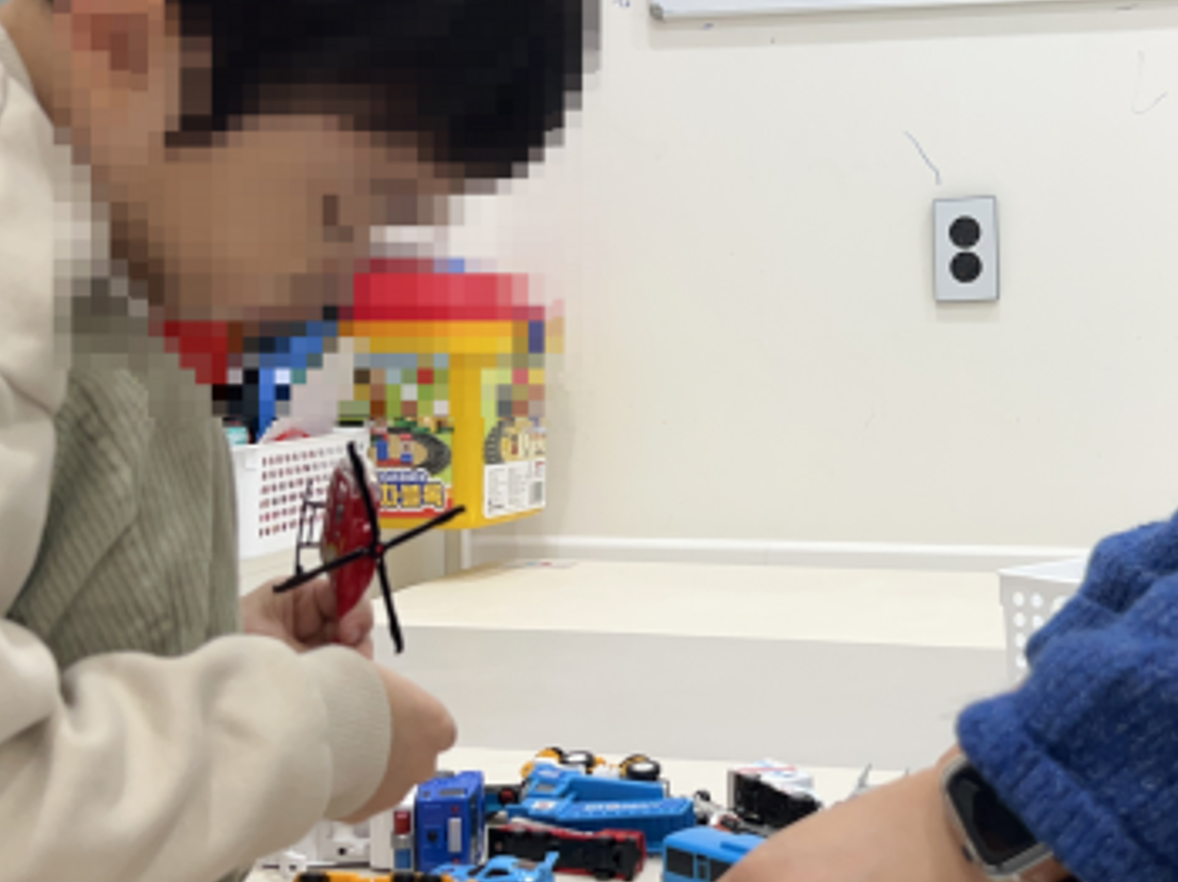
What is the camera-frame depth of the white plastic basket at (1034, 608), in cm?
111.7
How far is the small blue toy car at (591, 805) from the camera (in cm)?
91.8
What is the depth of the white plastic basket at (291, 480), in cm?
126.1
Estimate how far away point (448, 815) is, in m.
0.861
